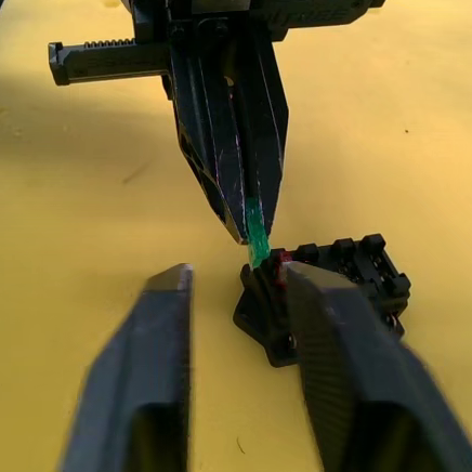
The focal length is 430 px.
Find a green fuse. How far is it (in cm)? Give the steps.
Location: (258, 241)
Edges: (254, 198), (260, 263)
Span in pixels = √((260 − 254)² + (263 − 198)²) = 65 px
Actual span ≈ 2.0 cm
Depth = focal length × actual span / span in pixels = 430 × 2.0 / 65 = 13.2 cm
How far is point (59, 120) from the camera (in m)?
0.279
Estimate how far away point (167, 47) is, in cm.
15.0
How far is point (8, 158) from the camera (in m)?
0.253
